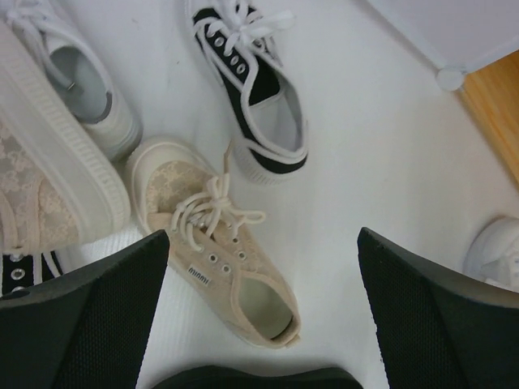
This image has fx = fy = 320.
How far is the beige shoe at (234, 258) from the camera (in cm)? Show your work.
Physical size ≈ 23.0 cm
Opposite edges: (138, 147), (298, 333)
Size in pixels = √((298 − 138)² + (333 − 147)²) = 245 px
Depth = focal length × physical size / size in pixels = 320 × 23.0 / 245 = 30.0 cm
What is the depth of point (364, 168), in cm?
42.2
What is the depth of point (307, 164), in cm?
40.0
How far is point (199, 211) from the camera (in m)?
0.30
